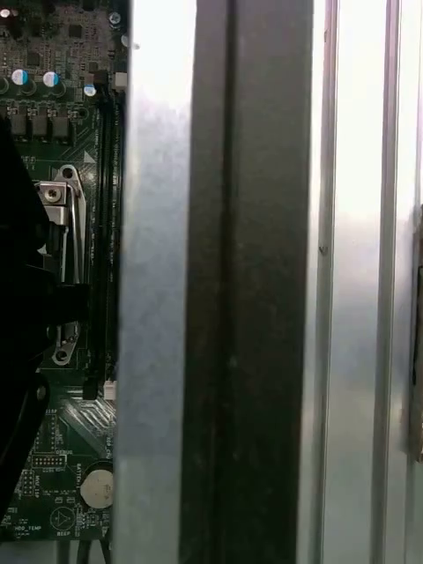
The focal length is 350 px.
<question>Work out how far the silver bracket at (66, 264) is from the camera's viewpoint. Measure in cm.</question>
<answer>Measured from the camera, the silver bracket at (66, 264) is 17.7 cm away.</answer>
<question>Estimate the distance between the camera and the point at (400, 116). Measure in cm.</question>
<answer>The camera depth at the point at (400, 116) is 21.7 cm.</answer>
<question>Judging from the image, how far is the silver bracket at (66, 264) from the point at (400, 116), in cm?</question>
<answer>distance from the silver bracket at (66, 264) to the point at (400, 116) is roughly 21.9 cm</answer>
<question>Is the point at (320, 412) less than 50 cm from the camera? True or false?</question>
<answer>true</answer>
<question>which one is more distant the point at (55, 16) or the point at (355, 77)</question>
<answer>Between the point at (55, 16) and the point at (355, 77), the object deeper in the scene is the point at (355, 77).</answer>
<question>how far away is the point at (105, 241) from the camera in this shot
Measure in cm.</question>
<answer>As far as I can tell, the point at (105, 241) is 18.0 cm from the camera.</answer>
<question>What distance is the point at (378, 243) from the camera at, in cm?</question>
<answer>From where the picture was taken, the point at (378, 243) is about 21.8 cm away.</answer>
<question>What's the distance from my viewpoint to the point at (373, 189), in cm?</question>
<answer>From the lens, the point at (373, 189) is about 21.7 cm away.</answer>
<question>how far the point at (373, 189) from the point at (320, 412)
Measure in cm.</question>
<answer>The straight-line distance between the point at (373, 189) and the point at (320, 412) is 14.4 cm.</answer>
